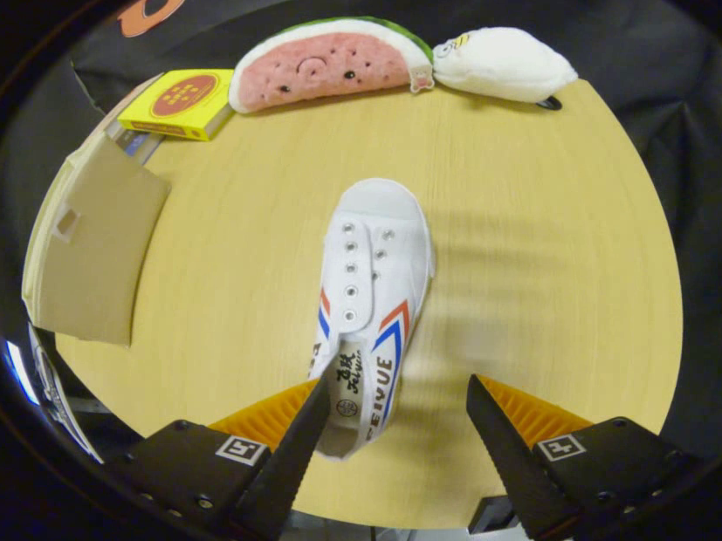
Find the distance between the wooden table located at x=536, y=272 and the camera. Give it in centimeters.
approx. 20.7 cm
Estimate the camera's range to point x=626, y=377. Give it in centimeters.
approx. 14.8 cm
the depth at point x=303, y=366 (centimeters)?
approx. 22.4 cm
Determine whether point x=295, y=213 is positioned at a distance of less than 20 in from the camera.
yes
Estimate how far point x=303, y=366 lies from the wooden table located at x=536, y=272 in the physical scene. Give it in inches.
approx. 8.7 in
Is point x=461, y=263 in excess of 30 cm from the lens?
no
